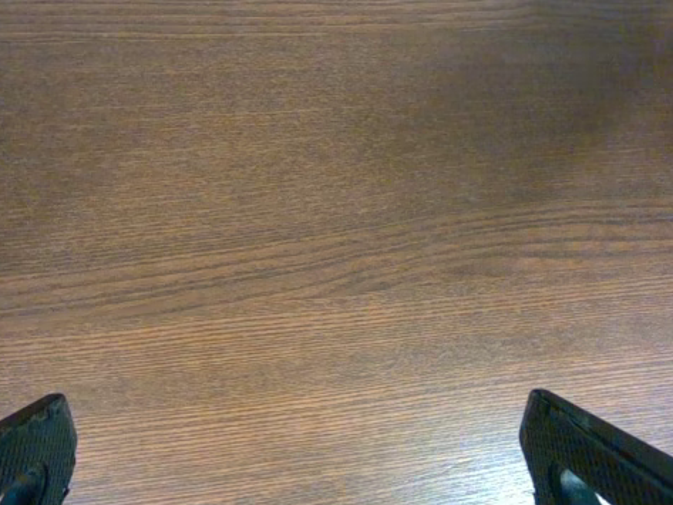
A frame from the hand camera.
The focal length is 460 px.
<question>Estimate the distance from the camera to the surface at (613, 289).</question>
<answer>about 0.302 m</answer>
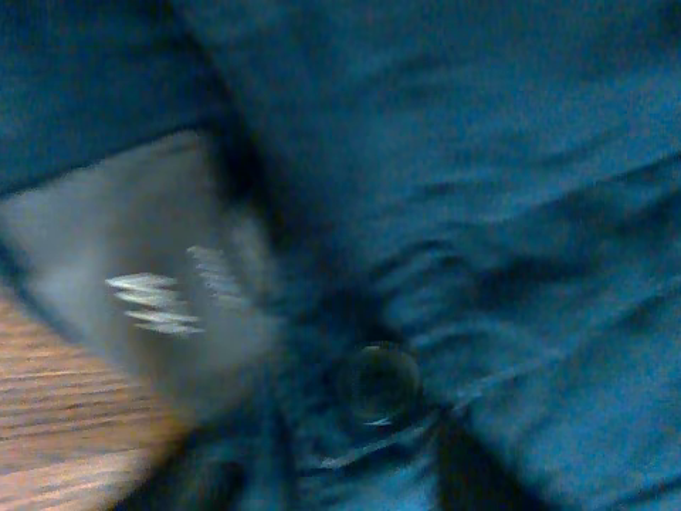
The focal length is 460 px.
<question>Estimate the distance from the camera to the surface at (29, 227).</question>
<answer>about 0.079 m</answer>
